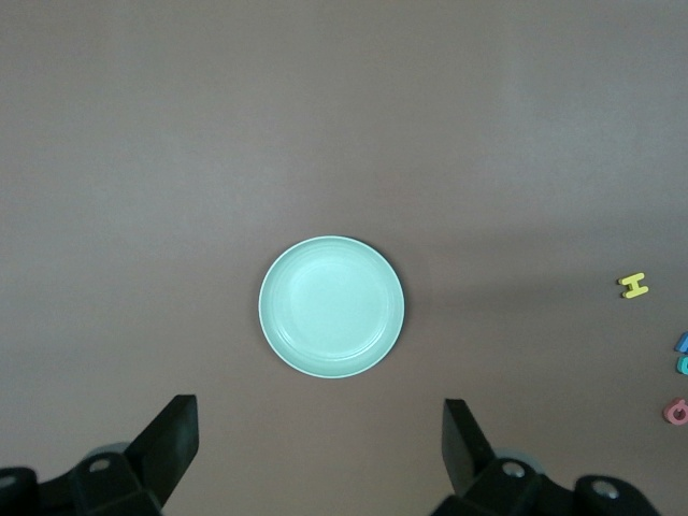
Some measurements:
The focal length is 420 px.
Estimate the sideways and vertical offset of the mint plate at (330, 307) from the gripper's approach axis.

To center the mint plate at (330, 307) on the tool axis, the gripper moves 14 millimeters left and 40 millimeters down.

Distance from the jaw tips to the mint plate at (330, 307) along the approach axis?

Depth-wise, along the approach, the mint plate at (330, 307) lies in front of the fingers by 426 millimeters.

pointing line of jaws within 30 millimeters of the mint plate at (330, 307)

No

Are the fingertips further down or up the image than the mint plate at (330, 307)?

In the image, the fingertips appear further down.

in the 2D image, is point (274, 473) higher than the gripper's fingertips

No.

